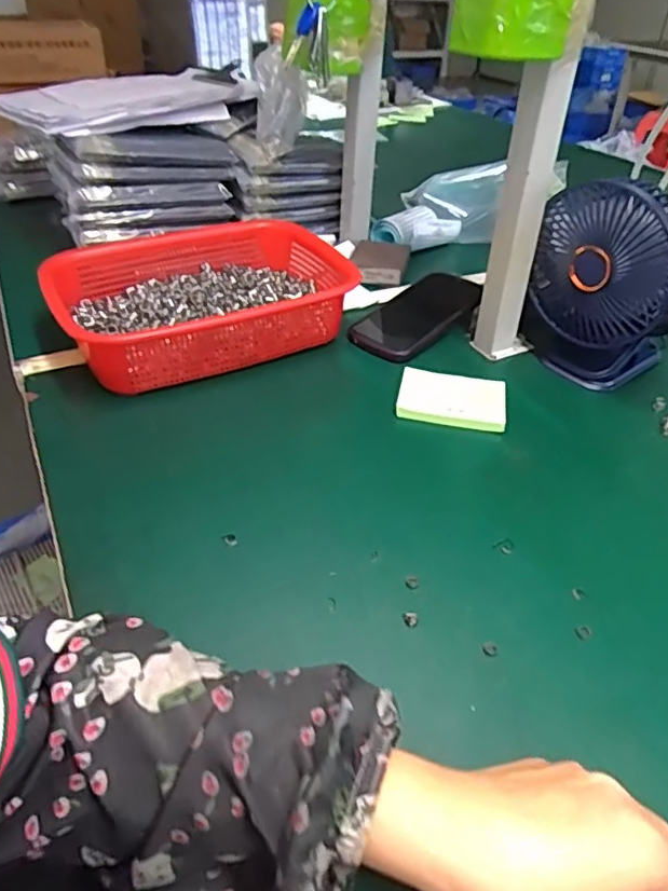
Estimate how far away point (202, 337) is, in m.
0.604
